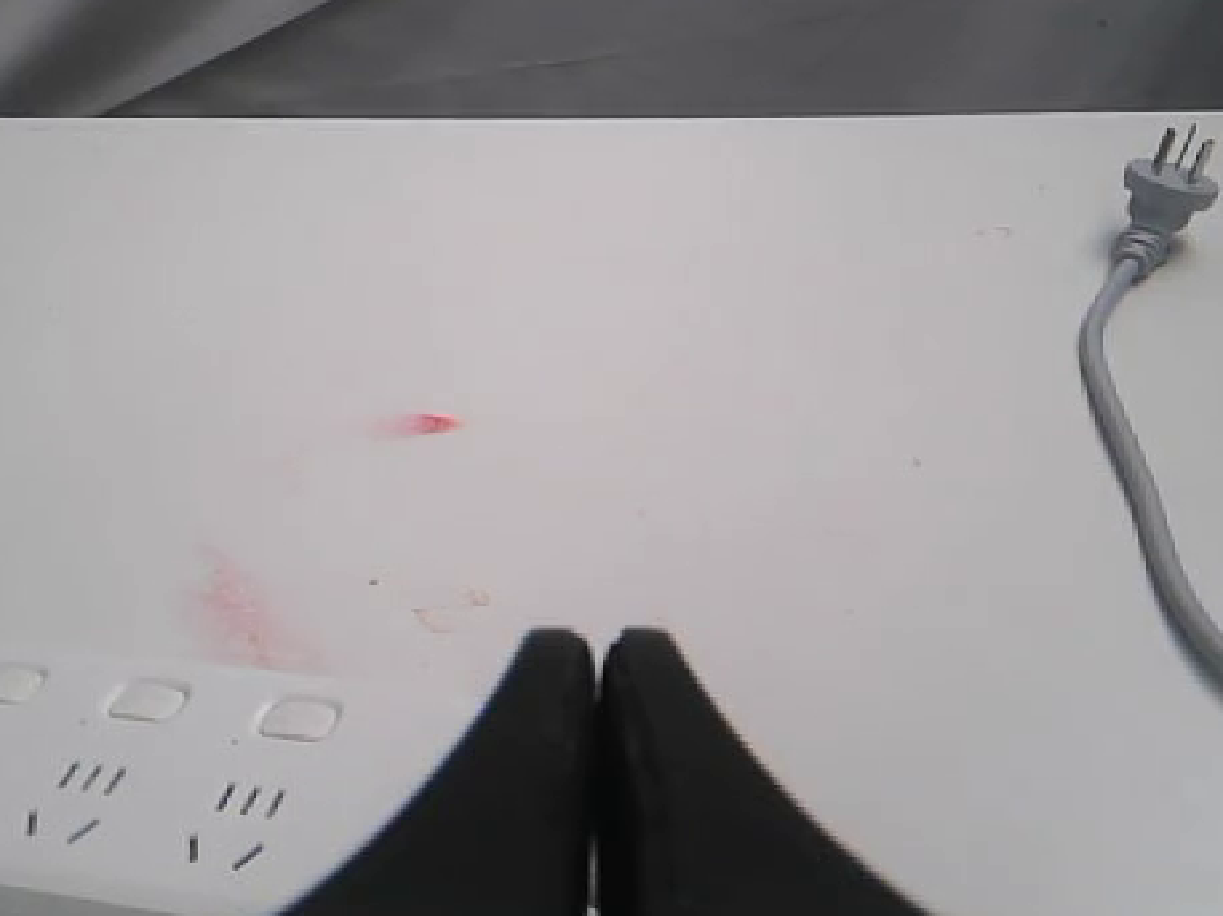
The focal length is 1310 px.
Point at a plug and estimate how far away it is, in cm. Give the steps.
Pixel: (1165, 190)
Endpoints: (1114, 246), (1211, 139)
Span in pixels = √((1211 - 1114)² + (246 - 139)²) = 144 px
True span ≈ 5.7 cm
Depth = focal length × true span / span in pixels = 1310 × 5.7 / 144 = 51.9 cm
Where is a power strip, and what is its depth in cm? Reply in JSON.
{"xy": [121, 810], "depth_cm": 31.1}
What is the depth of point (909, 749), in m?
0.326
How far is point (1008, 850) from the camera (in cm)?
29.9
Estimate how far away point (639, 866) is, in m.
0.081
